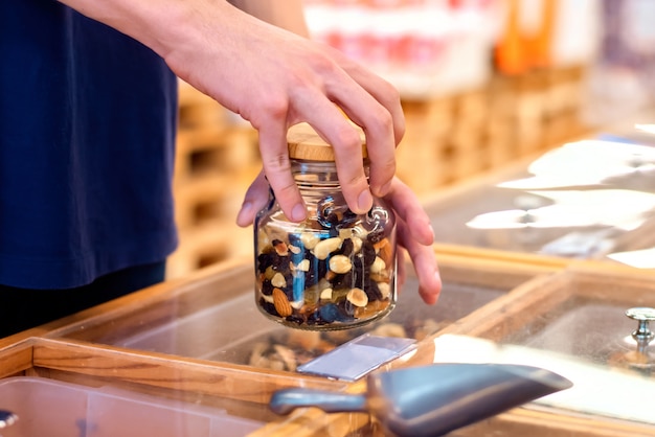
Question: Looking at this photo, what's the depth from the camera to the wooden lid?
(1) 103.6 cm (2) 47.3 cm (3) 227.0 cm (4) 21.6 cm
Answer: (1) 103.6 cm

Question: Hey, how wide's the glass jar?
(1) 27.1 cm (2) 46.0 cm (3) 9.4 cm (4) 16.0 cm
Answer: (3) 9.4 cm

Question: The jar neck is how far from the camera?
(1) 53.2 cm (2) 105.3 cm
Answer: (2) 105.3 cm

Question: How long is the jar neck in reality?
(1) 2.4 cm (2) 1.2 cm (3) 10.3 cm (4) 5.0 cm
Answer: (4) 5.0 cm

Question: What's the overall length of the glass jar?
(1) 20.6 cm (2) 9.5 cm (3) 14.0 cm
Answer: (3) 14.0 cm

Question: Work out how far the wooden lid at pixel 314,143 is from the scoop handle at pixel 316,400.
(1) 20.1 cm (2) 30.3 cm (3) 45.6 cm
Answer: (1) 20.1 cm

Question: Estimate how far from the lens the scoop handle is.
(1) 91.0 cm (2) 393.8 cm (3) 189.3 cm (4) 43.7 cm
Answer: (1) 91.0 cm

